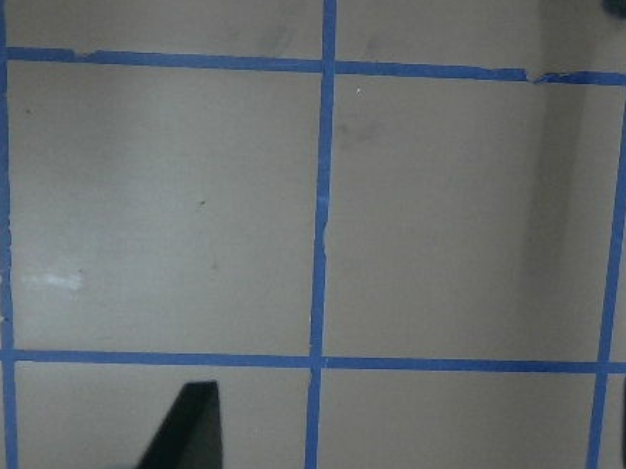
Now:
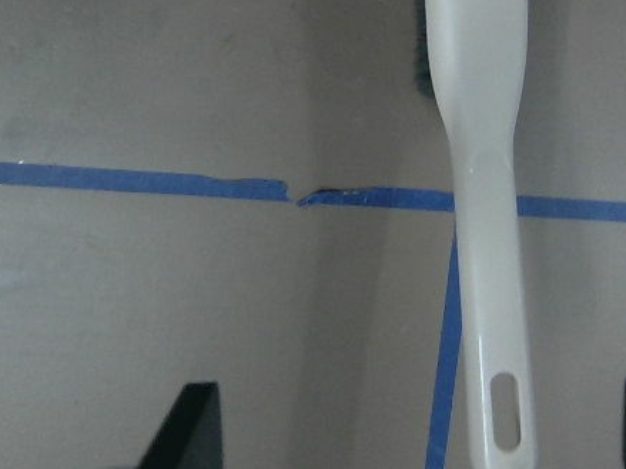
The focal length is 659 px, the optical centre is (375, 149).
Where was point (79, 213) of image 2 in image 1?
[408, 91]
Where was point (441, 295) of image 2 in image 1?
[618, 138]
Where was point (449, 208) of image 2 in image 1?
[622, 83]
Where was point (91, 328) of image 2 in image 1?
[412, 162]
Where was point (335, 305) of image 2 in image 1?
[555, 145]
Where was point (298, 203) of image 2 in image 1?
[534, 82]
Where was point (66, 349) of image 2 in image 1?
[396, 176]
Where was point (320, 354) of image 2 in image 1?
[545, 177]
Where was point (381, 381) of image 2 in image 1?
[582, 194]
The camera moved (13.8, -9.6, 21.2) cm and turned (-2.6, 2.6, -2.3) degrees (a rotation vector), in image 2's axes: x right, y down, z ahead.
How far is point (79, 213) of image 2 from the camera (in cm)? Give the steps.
Match in image 1: (408, 91)
Lens distortion: small
Without the rotation = (408, 91) rotated by (2.6, -2.6, 2.3) degrees = (381, 62)
Disparity in x = 381 - 79 = 302 px
Pixels from centre = 381 - 375 = 6 px
Depth = (focal length · move right - pixels from centre · move ahead) / disparity = (659 · 13.8 - 6 · 21.2) / 302 = (9094.2 - 127.2) / 302 = 8967 / 302 = 29.7 cm
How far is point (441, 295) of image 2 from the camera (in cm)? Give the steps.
Match in image 1: (618, 138)
Lens distortion: small
Without the rotation = (618, 138) rotated by (2.6, -2.6, 2.3) degrees = (586, 117)
Disparity in y = 117 - 295 = -178 px
Pixels from centre = 117 - 149 = -32 px
Depth = (focal length · move down - pixels from centre · move ahead) / disparity = (659 · (-9.6) - (-32) · 21.2) / (-178) = (-6326.4 - (-678.4)) / (-178) = -5648 / (-178) = 31.7 cm
